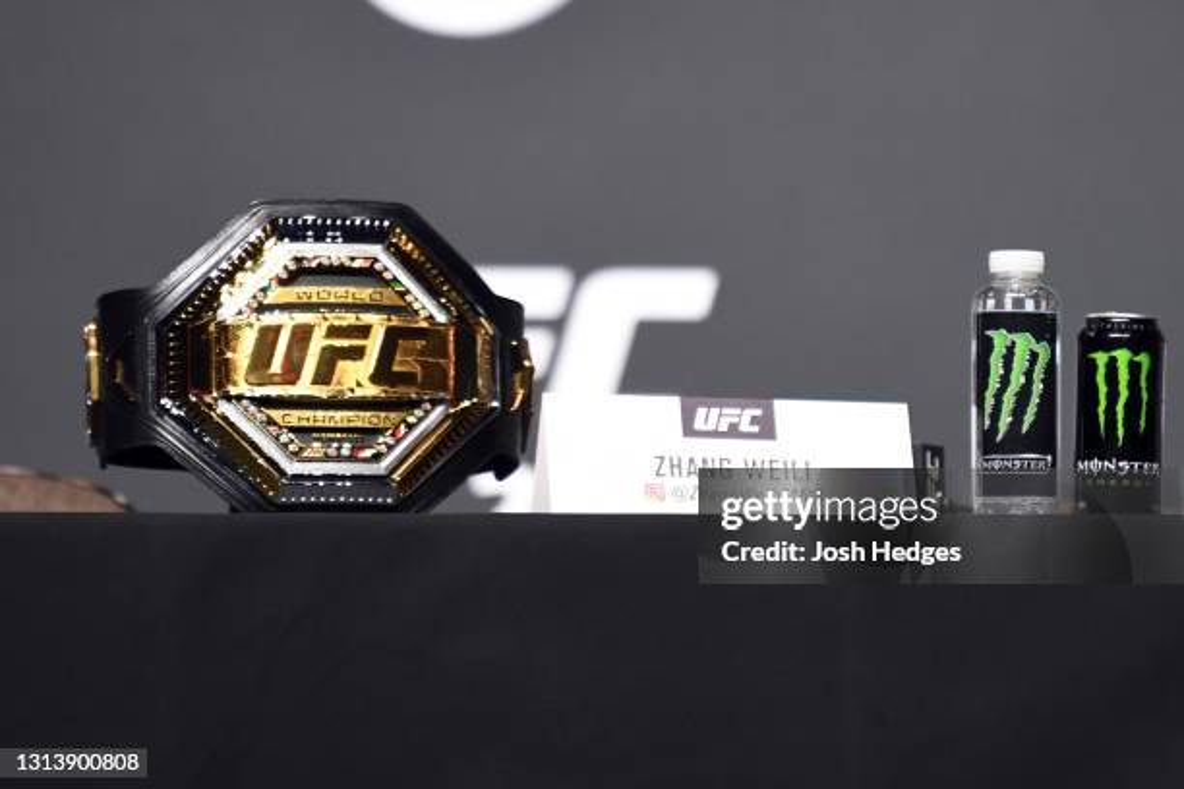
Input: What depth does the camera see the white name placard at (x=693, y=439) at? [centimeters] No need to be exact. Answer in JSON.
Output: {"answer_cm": 220}
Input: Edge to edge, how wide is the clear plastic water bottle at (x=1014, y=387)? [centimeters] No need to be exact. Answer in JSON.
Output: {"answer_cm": 7}
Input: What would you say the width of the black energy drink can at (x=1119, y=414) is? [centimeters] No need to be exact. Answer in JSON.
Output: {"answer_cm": 7}
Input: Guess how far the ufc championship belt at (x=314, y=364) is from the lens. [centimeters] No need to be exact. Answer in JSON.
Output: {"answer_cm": 209}
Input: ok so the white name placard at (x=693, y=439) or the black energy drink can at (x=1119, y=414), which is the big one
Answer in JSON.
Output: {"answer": "white name placard"}
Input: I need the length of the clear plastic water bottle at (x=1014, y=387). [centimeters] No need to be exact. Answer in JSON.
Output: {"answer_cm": 21}
